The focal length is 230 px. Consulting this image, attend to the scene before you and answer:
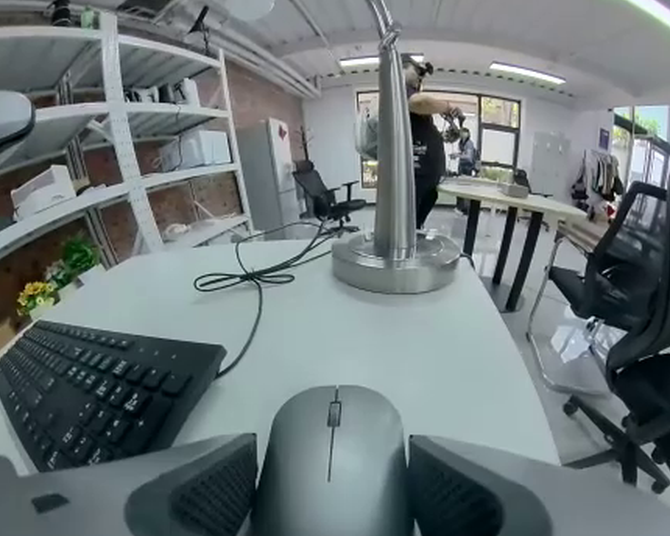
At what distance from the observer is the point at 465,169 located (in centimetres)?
426.7

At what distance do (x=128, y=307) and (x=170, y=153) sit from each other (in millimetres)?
1731

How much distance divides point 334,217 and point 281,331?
277.1cm

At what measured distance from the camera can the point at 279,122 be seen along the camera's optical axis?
8.557ft

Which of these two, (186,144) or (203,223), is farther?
(203,223)

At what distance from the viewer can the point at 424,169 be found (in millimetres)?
1513

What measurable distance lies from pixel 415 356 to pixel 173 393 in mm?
172

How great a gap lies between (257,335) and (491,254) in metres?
2.969

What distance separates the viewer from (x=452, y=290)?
0.816ft

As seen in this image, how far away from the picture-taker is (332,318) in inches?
8.57

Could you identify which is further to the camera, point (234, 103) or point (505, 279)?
point (234, 103)

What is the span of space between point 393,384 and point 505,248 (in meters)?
2.038

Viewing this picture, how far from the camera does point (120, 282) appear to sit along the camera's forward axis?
1.268ft

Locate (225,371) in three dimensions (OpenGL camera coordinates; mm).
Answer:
(-87, -78, -162)

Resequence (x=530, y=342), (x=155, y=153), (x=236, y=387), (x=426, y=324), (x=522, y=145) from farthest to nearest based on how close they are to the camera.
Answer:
(x=522, y=145) → (x=155, y=153) → (x=530, y=342) → (x=426, y=324) → (x=236, y=387)

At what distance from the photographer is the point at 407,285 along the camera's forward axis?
0.245 m

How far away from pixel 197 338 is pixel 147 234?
1.234 meters

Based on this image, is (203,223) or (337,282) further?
(203,223)

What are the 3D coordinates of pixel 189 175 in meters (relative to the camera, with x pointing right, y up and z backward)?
(-0.897, 0.613, -1.342)

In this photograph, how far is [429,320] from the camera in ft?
0.667

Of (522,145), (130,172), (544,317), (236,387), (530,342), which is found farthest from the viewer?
(522,145)

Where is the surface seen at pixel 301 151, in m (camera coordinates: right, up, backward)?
(-0.663, 2.379, -4.708)

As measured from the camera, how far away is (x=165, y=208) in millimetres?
1803
